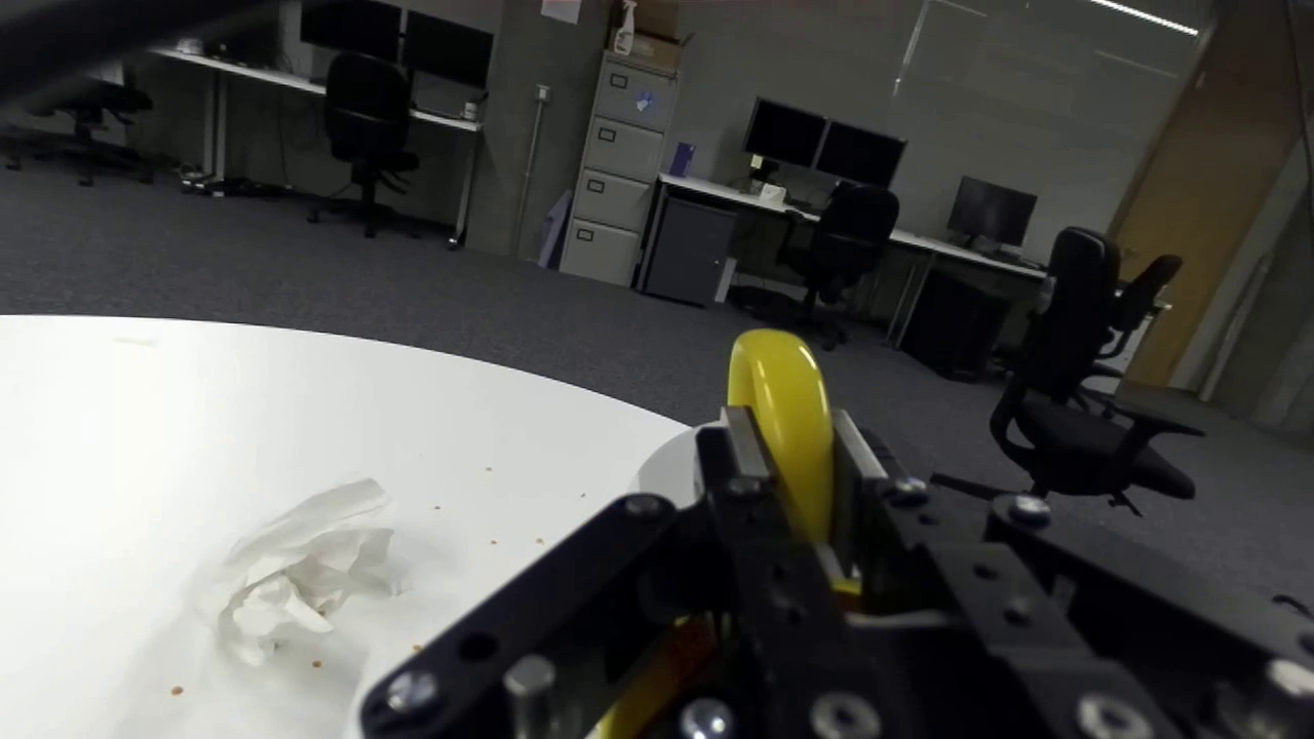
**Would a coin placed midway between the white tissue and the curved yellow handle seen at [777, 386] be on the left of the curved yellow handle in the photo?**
yes

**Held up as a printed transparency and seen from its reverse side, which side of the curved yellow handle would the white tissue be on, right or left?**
right

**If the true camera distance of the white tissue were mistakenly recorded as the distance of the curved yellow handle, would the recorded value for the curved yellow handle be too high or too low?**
too high

